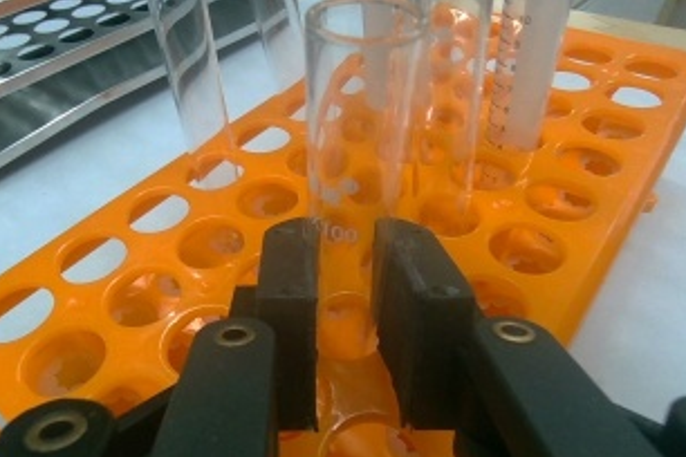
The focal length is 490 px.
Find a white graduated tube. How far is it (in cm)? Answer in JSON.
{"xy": [518, 81], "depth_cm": 13.6}
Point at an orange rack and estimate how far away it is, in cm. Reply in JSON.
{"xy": [77, 328], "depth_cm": 11.3}
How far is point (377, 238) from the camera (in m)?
0.082
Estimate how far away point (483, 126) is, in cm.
15.8
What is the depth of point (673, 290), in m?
0.169
